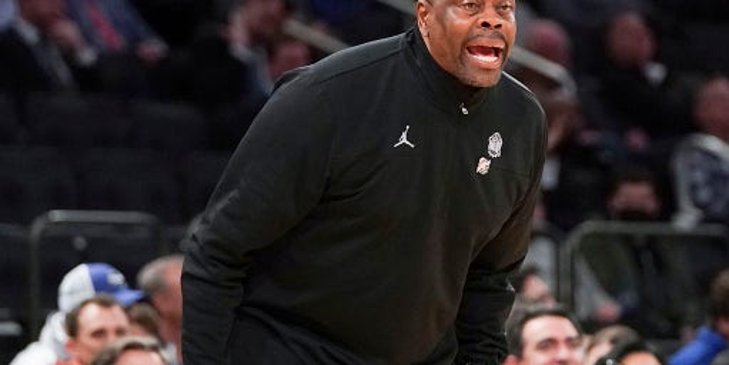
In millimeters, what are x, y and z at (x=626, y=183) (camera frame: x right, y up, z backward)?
(1364, -4, -19598)

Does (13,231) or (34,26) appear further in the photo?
(34,26)

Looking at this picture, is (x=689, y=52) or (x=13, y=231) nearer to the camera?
(x=13, y=231)

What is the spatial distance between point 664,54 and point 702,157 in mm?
3296

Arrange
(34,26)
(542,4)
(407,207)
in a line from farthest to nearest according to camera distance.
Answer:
1. (542,4)
2. (34,26)
3. (407,207)

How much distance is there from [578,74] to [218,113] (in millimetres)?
4499

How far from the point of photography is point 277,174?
691 cm

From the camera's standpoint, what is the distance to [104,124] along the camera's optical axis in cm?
1937

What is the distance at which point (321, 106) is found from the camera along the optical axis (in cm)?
702

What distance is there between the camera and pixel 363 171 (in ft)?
23.1

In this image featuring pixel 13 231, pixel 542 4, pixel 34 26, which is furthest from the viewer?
pixel 542 4

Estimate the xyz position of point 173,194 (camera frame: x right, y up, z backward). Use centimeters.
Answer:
(-97, -6, -1912)

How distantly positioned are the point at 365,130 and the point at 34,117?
1207 cm

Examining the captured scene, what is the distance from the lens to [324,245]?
7.14 meters

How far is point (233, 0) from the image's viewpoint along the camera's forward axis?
2307 cm

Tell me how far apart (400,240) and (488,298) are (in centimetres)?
60

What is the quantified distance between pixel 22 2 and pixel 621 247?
3955mm

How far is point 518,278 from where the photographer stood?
53.1 feet

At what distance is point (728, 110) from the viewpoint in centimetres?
2265

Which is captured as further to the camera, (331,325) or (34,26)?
(34,26)

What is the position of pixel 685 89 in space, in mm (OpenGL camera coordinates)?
(2022, 589, -23750)

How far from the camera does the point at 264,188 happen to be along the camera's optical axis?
6928 mm

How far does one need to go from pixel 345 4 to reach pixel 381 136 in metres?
17.2
